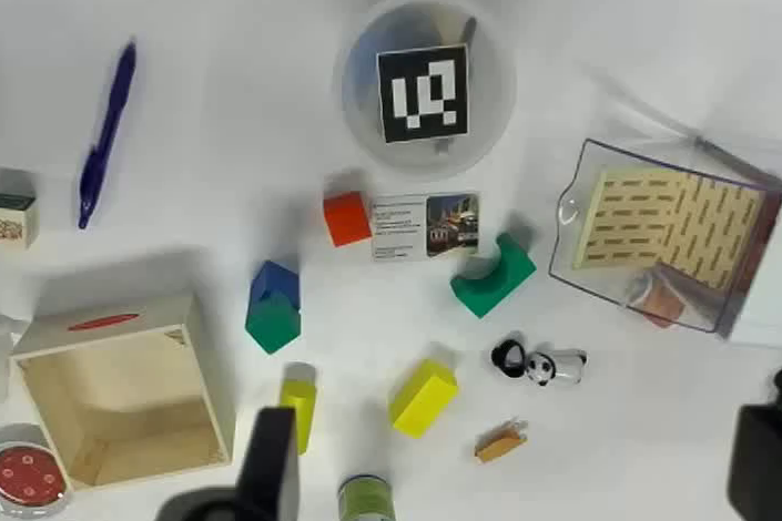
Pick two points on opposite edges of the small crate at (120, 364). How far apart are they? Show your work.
True span ≈ 14.1 cm
Edge pixels: (109, 307), (140, 477)
Span in pixels = sqrt((140 - 109)^2 + (477 - 307)^2) = 173 px
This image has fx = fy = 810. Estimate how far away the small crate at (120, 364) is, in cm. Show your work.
Distance from the camera = focal length * true span / span in pixels = 810 * 14.1 / 173 = 66.0 cm
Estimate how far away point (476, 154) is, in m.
0.611
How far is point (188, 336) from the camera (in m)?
0.591
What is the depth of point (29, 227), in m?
0.595
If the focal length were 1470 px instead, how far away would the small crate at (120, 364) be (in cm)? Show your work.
Distance from the camera = focal length * true span / span in pixels = 1470 * 14.1 / 173 = 119.8 cm
